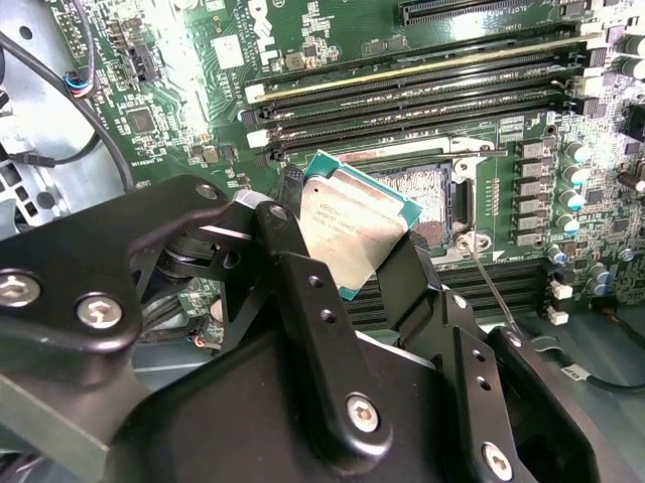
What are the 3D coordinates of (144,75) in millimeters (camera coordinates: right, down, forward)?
(-84, -77, 188)

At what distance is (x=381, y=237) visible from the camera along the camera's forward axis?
0.497ft

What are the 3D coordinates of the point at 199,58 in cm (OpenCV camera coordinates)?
(-5.7, -8.4, 18.4)

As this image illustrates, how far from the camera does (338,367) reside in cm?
7.1

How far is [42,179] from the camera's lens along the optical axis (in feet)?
0.759

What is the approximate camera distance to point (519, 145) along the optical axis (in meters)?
0.197

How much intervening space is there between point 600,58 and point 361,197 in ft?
0.388

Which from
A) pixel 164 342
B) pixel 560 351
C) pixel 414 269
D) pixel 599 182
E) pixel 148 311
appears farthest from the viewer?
pixel 164 342

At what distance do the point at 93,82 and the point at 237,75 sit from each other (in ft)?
0.208

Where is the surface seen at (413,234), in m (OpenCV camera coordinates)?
(0.036, -0.001, 0.154)

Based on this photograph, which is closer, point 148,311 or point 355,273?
point 355,273

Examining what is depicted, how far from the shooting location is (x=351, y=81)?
0.601 feet

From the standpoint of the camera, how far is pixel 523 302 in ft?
0.808

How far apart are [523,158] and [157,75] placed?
0.182 m

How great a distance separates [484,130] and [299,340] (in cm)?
16.3

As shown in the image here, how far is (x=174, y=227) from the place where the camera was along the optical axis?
93mm

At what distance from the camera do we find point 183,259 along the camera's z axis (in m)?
0.109

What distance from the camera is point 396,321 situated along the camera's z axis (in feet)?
0.447

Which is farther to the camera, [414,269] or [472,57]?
[472,57]

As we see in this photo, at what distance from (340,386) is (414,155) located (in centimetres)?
15.7

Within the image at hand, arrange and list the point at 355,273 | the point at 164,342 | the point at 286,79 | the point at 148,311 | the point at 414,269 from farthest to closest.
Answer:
the point at 164,342 > the point at 148,311 > the point at 286,79 > the point at 355,273 > the point at 414,269

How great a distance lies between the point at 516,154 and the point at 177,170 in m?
0.176
